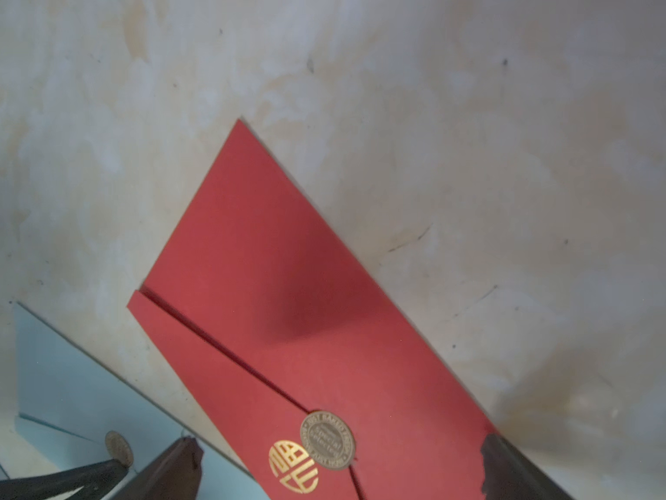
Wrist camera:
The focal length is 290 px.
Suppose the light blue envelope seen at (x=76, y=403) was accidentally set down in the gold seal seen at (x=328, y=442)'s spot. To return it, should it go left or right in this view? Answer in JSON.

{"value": "left"}

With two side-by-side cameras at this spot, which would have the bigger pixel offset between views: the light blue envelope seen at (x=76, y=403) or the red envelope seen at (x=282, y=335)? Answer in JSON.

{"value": "the red envelope"}

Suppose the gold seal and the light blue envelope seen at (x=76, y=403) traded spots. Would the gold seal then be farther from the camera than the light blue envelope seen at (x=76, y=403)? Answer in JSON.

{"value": "yes"}

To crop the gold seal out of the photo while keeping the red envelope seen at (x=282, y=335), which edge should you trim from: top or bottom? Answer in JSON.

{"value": "bottom"}

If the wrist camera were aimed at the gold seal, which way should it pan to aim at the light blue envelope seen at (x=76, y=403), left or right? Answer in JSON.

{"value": "left"}

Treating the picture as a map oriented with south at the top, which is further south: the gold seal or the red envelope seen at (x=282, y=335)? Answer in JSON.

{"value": "the red envelope"}

